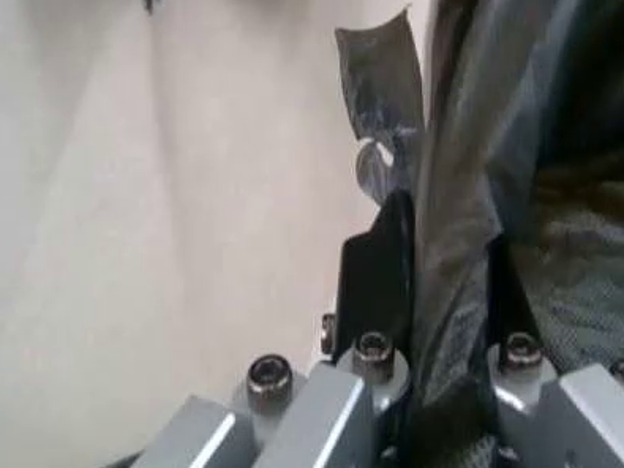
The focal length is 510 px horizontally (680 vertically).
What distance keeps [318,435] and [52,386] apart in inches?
17.73

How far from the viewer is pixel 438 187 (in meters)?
0.110

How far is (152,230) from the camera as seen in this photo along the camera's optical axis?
1.475 feet

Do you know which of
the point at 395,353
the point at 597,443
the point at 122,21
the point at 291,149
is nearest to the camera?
the point at 597,443

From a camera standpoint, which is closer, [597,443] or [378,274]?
[597,443]

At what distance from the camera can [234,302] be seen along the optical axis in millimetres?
514

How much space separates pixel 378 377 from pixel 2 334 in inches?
16.48

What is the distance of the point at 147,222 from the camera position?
0.445m

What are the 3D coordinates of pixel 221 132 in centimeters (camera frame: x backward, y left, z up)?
(-44.4, 7.4, 6.5)

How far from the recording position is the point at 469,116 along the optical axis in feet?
0.354

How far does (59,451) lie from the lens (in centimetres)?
48.8

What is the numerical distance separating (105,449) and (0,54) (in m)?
0.285

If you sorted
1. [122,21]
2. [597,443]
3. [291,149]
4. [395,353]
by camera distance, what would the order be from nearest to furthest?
[597,443]
[395,353]
[122,21]
[291,149]

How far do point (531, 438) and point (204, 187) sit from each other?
39.6 centimetres

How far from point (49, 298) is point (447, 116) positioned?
1.330 ft

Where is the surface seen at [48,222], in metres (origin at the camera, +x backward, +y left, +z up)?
(-0.410, 0.198, 0.007)

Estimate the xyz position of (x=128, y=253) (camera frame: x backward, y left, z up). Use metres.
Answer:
(-0.448, 0.151, -0.012)

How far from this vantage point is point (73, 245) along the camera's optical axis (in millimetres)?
425

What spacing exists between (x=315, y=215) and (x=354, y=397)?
1.434 feet

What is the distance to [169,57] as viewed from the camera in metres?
0.404

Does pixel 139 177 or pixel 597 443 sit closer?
pixel 597 443

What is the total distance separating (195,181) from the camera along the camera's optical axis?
45.0 centimetres
